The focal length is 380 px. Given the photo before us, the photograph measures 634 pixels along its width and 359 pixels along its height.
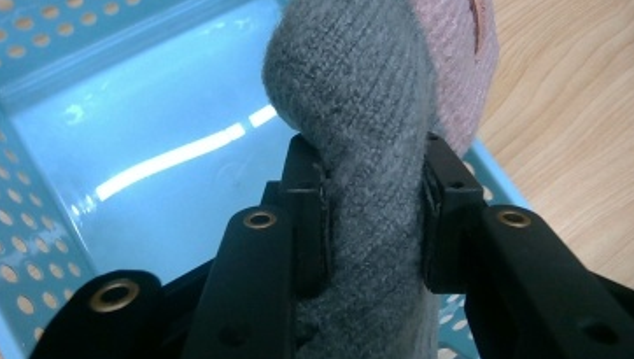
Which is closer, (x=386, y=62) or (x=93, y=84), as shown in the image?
(x=386, y=62)

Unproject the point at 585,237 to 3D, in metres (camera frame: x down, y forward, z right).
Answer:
(0.041, 0.258, 0.190)

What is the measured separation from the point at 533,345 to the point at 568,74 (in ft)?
1.02

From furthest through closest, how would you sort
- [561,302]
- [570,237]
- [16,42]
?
[570,237] → [16,42] → [561,302]

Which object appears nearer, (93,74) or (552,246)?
(552,246)

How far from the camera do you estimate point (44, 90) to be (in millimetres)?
250

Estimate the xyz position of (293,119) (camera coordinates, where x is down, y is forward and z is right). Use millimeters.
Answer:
(-15, 93, -6)

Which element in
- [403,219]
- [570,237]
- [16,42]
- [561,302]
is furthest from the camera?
[570,237]

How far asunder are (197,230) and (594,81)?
1.060 ft

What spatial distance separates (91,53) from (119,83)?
29mm

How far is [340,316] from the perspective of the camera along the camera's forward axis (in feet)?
0.28

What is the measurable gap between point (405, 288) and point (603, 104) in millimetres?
301

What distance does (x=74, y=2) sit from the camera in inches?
9.06

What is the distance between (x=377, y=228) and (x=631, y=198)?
288 mm

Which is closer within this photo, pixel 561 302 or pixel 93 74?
pixel 561 302

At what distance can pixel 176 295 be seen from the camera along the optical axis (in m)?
0.07

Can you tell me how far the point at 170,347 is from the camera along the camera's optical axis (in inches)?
2.54

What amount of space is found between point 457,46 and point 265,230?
0.08 meters

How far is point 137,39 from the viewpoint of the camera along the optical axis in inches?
10.25

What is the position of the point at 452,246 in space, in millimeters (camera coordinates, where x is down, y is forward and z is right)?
(15, 82, 30)

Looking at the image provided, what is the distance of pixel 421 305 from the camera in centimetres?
9.2

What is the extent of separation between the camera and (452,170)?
0.09 metres

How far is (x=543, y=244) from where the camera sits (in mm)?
67
